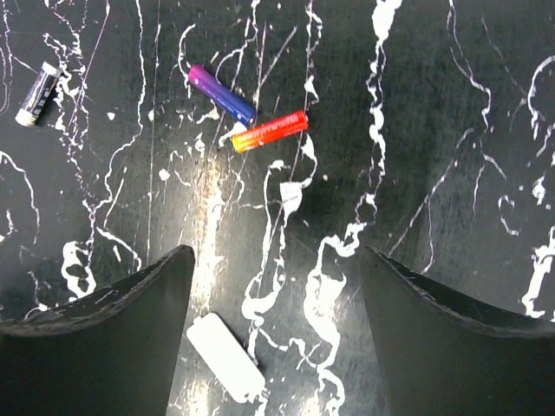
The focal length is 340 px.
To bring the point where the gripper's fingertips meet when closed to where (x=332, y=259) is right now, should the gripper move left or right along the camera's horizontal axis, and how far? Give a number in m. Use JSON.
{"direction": "right", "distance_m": 0.033}

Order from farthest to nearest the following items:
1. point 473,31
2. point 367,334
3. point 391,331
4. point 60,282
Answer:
1. point 60,282
2. point 367,334
3. point 473,31
4. point 391,331

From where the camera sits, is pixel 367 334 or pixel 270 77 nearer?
pixel 270 77

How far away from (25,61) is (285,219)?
190 millimetres

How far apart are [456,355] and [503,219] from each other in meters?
0.148

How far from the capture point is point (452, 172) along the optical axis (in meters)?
0.185

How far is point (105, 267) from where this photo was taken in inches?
9.04

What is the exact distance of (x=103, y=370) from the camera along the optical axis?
0.241 feet

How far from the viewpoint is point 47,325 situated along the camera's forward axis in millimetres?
67

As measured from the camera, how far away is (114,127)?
0.688 ft

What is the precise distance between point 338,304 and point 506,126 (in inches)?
5.34

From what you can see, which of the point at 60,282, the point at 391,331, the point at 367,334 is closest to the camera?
the point at 391,331

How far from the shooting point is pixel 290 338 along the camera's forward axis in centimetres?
21.9

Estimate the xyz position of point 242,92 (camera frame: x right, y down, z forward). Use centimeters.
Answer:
(-2.2, -6.8, 19.4)

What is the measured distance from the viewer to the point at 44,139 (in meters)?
0.218

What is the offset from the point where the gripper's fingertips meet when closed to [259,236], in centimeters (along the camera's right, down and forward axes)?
(-1.1, -0.4, 6.0)

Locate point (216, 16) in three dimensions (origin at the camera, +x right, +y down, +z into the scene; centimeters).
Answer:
(-3.6, -10.9, 18.8)

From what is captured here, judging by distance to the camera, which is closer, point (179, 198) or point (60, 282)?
point (179, 198)

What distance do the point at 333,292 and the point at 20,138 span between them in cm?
22.6

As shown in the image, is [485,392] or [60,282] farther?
[60,282]

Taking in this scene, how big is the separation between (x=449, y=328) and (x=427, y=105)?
0.143m

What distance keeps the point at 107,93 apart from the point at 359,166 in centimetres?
15.9

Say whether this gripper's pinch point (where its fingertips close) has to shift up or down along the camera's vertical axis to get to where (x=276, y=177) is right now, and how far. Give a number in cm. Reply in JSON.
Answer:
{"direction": "up", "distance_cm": 4.0}

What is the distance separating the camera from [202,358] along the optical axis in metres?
0.232

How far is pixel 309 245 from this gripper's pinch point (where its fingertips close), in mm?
59

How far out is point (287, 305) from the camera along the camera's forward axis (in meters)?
0.215

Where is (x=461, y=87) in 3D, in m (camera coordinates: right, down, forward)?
(0.095, -0.065, 0.176)
